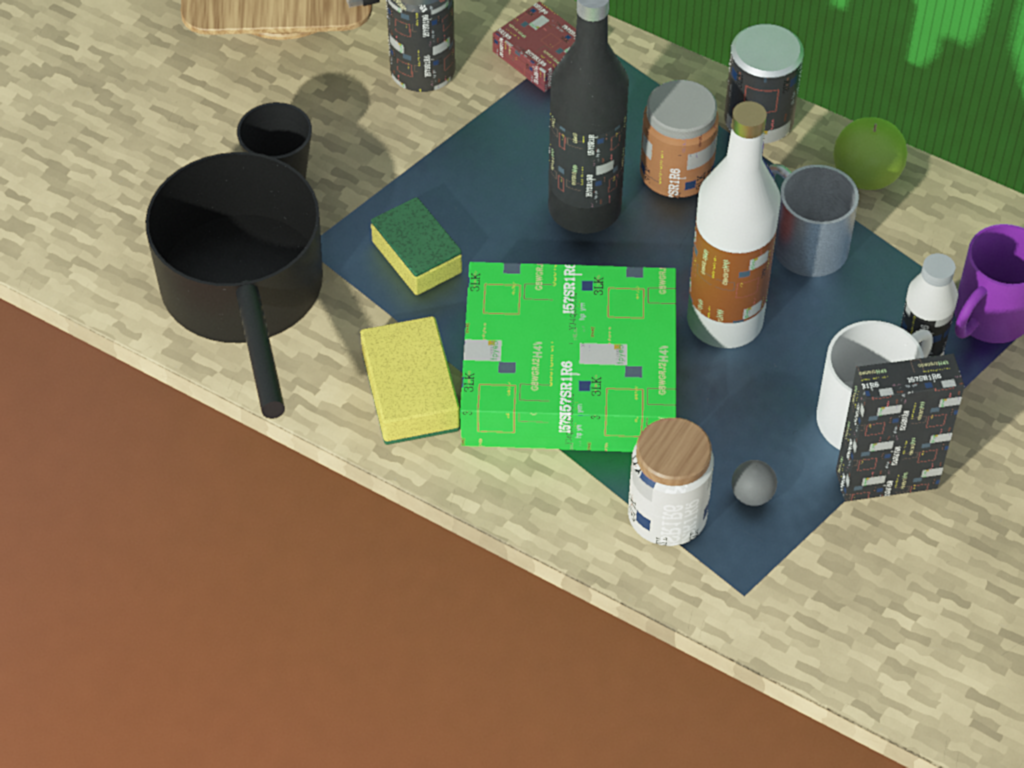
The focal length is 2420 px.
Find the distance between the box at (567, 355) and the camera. The distance between the lens and the box at (567, 355) is 2.31 m.
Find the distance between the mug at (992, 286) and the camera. The distance between the lens and the mug at (992, 286) is 2.32 m.
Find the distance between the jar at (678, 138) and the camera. The distance between the lens and the jar at (678, 138) is 2.42 m.
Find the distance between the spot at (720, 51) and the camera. The distance between the lens and the spot at (720, 51) is 2.94 m.
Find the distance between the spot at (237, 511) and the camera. The distance between the lens and the spot at (237, 511) is 3.37 m.
